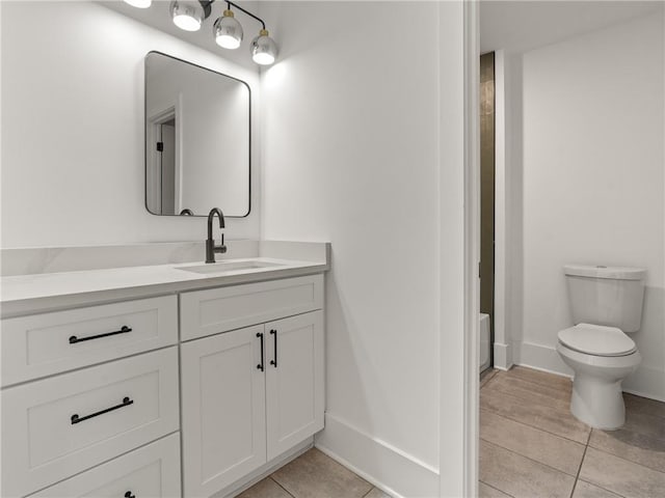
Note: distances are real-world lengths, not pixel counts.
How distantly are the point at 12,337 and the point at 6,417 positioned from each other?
0.62 ft

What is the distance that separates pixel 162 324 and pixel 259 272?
395mm

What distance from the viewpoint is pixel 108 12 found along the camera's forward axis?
4.90ft

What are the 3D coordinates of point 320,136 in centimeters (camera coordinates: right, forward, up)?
(-6, 169, 55)

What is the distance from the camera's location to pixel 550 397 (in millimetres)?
2164

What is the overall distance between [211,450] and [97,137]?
1.34 metres

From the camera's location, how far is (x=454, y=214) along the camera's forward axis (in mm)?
1235

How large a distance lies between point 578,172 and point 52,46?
9.74 ft

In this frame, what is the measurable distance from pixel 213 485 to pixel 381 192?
1.27 m

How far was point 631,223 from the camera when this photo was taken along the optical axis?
2213 millimetres

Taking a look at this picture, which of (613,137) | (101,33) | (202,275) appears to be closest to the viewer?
(202,275)

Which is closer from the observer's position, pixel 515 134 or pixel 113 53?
pixel 113 53

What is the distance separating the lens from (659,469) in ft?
4.97

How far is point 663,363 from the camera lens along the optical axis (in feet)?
7.04

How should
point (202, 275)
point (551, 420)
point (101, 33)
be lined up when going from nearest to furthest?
point (202, 275) < point (101, 33) < point (551, 420)

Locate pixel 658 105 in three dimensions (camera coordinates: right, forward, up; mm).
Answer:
(1960, 2100, 866)

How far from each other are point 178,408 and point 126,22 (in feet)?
5.36

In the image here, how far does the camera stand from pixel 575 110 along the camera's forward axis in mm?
2389

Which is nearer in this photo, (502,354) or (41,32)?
(41,32)

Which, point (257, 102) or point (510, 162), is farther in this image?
point (510, 162)

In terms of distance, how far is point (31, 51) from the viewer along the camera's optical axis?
132 centimetres

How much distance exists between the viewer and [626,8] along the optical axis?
2.05 m

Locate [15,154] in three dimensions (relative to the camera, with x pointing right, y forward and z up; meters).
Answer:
(-1.17, 1.28, 0.35)
